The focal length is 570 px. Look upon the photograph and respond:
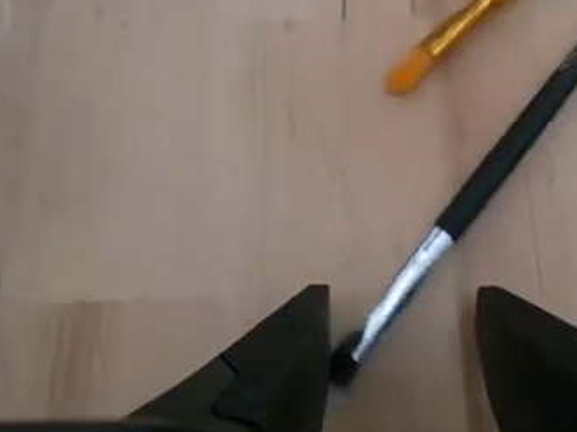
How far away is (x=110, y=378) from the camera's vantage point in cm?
11.2

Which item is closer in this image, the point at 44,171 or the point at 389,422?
the point at 389,422

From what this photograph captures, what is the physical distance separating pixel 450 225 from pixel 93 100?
0.08 m

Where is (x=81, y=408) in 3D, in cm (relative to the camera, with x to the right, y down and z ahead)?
(-3.8, 3.6, 11.1)

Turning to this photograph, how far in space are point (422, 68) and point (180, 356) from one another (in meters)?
0.08

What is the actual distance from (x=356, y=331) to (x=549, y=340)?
0.04 meters

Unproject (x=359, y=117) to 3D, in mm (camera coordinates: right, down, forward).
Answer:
(16, -22, 125)

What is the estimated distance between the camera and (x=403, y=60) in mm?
127

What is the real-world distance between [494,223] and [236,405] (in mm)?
72

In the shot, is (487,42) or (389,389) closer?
(389,389)

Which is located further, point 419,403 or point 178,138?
point 178,138

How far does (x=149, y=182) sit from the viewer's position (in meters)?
0.12

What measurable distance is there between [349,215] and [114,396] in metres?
0.06

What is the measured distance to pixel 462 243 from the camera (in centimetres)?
11.3

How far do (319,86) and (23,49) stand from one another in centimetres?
7.0

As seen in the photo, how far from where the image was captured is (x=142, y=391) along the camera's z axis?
110mm

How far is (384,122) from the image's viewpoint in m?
0.12

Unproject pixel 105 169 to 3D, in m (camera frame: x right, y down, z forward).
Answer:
(-0.039, -0.010, 0.127)

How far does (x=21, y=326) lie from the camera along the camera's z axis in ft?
0.39

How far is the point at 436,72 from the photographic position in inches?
4.97

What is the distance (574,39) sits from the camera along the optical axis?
125 millimetres
